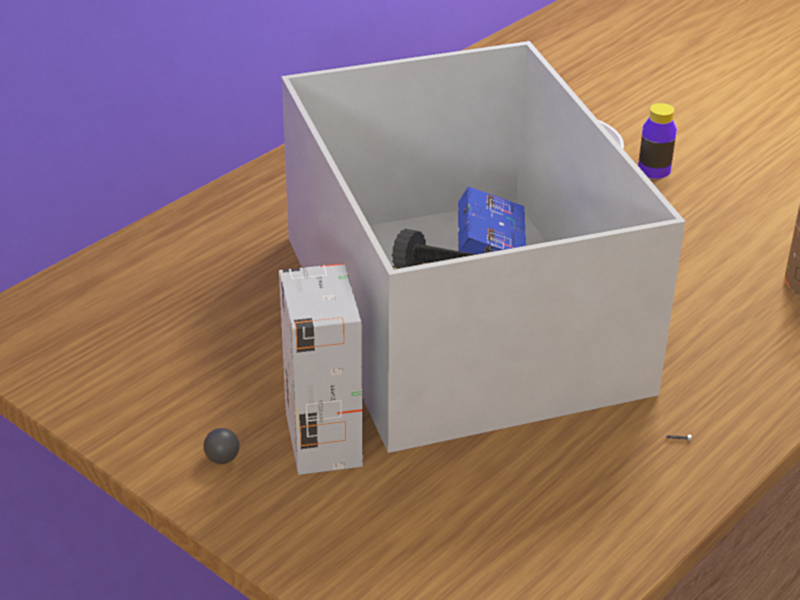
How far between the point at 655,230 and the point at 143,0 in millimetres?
655

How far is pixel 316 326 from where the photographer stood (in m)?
1.329

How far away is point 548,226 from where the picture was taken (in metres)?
1.742

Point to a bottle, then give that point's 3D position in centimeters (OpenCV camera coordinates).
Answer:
[658, 142], at (32.9, -20.1, 185.2)

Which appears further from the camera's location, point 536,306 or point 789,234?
point 789,234

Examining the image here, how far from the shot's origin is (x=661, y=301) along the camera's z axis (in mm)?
1458

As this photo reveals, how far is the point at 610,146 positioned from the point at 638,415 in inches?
11.14

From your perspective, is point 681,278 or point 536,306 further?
point 681,278

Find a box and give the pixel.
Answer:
(322,367)

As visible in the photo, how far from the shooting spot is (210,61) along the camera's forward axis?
177.7 centimetres

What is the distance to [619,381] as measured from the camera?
1.506 m

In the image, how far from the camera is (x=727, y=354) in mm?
1593

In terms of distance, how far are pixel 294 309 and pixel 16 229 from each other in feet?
1.516

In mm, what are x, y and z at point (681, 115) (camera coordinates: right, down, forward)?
(391, -256, 2018)

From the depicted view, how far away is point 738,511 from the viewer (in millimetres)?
1414

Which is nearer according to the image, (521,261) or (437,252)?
(521,261)

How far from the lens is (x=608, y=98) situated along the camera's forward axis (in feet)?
6.743

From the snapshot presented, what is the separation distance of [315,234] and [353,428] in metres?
0.285

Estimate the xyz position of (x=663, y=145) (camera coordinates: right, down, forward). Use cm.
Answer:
(33.6, -19.7, 185.5)
